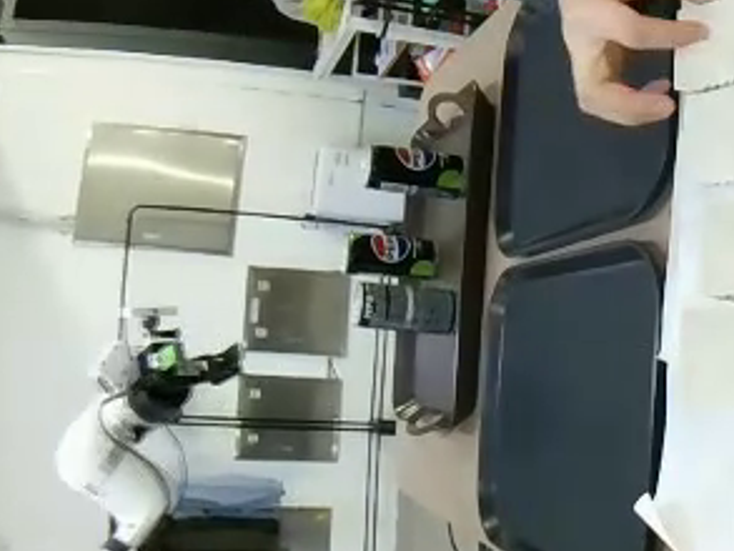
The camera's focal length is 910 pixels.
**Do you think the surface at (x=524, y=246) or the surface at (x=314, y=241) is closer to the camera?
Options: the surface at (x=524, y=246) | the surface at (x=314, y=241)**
the surface at (x=524, y=246)

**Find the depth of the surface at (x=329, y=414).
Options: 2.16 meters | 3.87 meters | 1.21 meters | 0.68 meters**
3.87 meters

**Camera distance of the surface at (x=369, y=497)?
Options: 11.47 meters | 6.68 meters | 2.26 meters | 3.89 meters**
3.89 meters

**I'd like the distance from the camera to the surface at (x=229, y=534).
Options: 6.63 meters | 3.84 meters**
3.84 meters

